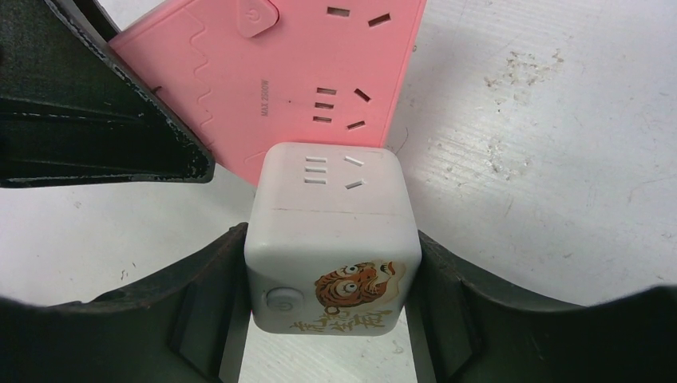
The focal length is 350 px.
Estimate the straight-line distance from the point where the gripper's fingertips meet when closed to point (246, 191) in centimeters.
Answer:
11.5

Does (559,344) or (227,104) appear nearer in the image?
(559,344)

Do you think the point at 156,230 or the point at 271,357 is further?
the point at 156,230

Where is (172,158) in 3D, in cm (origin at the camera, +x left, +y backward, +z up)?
(6.8, -14.4, 1.4)

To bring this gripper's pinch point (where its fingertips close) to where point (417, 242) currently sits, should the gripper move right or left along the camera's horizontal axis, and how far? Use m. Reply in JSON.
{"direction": "right", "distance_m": 0.028}

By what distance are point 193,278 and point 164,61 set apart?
0.087 metres

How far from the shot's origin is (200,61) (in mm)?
129

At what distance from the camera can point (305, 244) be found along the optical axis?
10.4cm

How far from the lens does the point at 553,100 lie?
17.8 centimetres

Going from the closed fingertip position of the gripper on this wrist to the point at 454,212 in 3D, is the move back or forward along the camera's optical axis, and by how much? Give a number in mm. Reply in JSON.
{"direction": "forward", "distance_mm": 46}

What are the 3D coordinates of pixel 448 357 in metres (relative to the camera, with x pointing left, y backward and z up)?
(-0.029, -0.088, -0.042)

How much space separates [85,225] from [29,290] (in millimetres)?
107

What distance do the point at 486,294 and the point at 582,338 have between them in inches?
1.21

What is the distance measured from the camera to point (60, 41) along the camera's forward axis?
4.40 inches

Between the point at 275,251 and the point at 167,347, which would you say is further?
the point at 275,251

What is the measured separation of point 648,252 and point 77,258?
0.412 m

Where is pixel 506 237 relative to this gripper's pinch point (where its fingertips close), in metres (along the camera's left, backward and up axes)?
(-0.095, -0.036, -0.007)

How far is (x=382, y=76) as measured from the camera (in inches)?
5.09

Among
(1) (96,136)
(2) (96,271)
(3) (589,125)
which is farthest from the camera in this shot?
(2) (96,271)

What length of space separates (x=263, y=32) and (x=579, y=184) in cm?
16.6

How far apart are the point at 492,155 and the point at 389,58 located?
0.096 metres

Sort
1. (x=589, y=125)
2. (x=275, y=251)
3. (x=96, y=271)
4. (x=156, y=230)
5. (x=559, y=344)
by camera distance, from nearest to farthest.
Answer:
1. (x=559, y=344)
2. (x=275, y=251)
3. (x=589, y=125)
4. (x=156, y=230)
5. (x=96, y=271)

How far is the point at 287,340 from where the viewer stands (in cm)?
23.2

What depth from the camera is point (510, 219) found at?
185 millimetres

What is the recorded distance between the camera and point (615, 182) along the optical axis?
168mm

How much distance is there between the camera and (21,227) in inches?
13.51

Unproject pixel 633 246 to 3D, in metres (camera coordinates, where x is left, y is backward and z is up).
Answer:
(-0.144, -0.165, -0.027)
